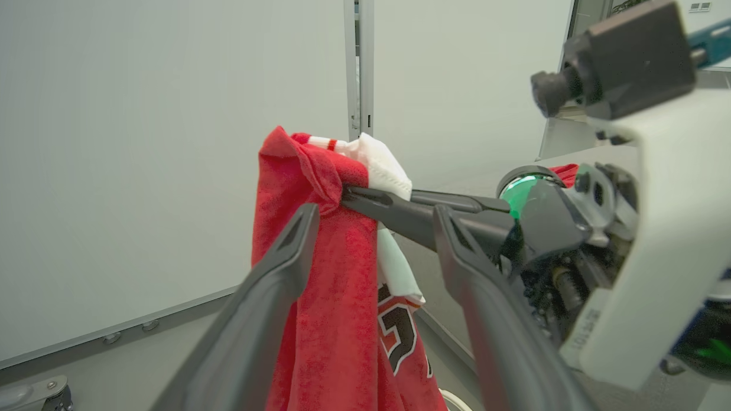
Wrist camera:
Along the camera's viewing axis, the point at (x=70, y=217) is 55.0 centimeters out.
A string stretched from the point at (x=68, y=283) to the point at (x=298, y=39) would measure 73.1 centimeters.
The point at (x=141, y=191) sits 60.2 centimeters from the camera.
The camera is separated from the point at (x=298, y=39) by 65.8 centimeters.
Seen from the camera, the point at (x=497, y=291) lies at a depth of 7.2 centimeters.
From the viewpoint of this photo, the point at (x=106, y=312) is 64.6 centimeters away.
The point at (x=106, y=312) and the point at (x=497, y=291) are 87.9 centimeters apart.
